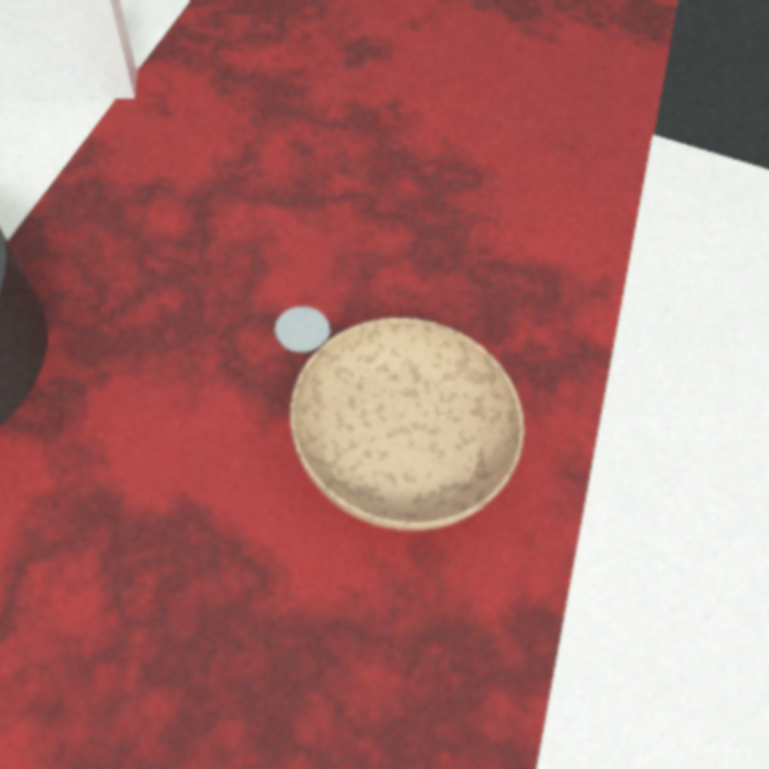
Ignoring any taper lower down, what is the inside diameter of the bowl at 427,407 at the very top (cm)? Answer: 8.0
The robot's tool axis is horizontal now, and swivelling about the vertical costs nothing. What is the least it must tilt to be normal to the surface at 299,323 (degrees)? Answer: 90
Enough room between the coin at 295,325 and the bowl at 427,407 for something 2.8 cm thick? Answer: no
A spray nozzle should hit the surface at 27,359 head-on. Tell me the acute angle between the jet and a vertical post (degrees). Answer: 90
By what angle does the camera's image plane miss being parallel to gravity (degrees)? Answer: 60
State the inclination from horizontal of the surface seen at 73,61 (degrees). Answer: 90
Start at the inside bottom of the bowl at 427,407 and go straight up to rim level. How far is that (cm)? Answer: 1.9
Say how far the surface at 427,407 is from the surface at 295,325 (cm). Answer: 6.6
